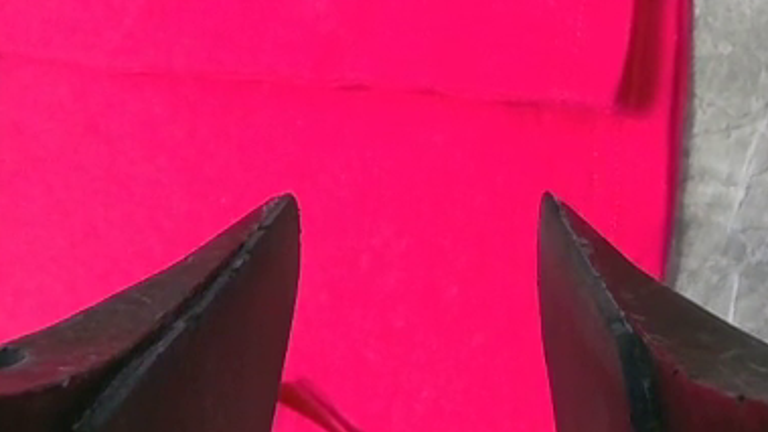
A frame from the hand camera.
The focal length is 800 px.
Operator: In this image, is the cloth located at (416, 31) less than 0.2 m from the tips of the fingers? (Y/N)
Robot: Y
